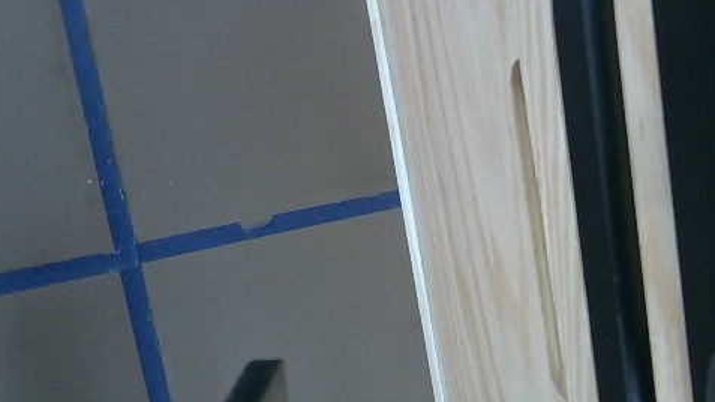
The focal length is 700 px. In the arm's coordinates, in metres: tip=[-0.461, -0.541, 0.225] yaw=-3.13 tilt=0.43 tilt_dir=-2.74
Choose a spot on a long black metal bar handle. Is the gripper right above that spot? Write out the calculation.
Long black metal bar handle: at (585, 18)
Going straight down, the gripper lands at: (312, 268)
Gap right in the picture ≈ 0.004 m
Gap up in the picture ≈ 0.075 m
Picture right, in the arm's axes = (cos(yaw), sin(yaw)) = (cos(-3.13), sin(-3.13)) = (-1.000, -0.012)
Picture up, in the arm's axes = (-sin(yaw), cos(yaw)) = (0.012, -1.000)
Move = gap right · picture right + gap up · picture up = 0.004 · (-1.000, -0.012) + 0.075 · (0.012, -1.000) = (-0.003, -0.075) m
Goal = tip + move = (-0.461, -0.541) + (-0.003, -0.075) = (-0.464, -0.616) m
Distance to move = √((-0.003)² + (-0.075)²) = 0.075 m
Lined up (within 0.02 m)? 0.075 ≥ 0.02, so no
